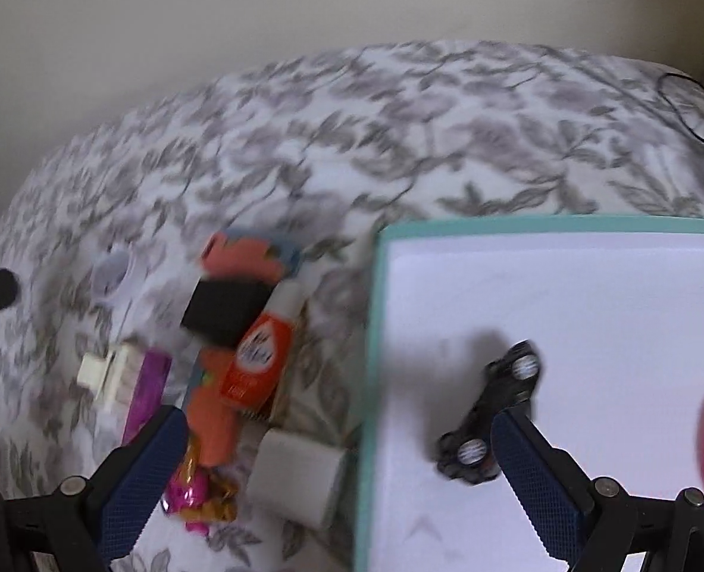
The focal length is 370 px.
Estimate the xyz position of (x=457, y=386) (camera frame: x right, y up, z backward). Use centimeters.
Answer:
(5.6, -5.3, -18.4)

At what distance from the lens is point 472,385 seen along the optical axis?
0.182 metres

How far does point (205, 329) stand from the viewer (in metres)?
0.210

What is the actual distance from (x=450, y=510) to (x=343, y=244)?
17.8 cm

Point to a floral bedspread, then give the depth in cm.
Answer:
[389, 143], 28.8 cm

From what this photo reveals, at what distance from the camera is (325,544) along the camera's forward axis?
0.158 m

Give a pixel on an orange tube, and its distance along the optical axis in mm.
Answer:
(261, 355), 184 mm

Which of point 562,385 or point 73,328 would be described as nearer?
point 562,385

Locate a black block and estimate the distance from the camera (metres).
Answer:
(222, 310), 0.211 metres

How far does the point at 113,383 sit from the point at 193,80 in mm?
484

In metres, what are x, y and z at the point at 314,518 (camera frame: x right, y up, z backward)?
(-0.016, -0.107, -0.145)

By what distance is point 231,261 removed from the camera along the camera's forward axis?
240 mm

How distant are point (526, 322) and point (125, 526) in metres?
0.204

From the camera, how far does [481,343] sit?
0.630 ft

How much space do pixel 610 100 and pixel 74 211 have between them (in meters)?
0.664

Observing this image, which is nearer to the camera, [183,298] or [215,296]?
[215,296]

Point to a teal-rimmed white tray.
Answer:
(371, 358)

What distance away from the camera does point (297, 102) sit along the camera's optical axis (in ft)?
1.174

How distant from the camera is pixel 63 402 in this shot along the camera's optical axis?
24.0cm

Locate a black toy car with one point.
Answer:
(493,405)

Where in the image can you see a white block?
(297, 468)

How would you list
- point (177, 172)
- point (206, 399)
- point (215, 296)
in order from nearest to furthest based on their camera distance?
point (206, 399) < point (215, 296) < point (177, 172)

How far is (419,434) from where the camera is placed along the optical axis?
0.578ft
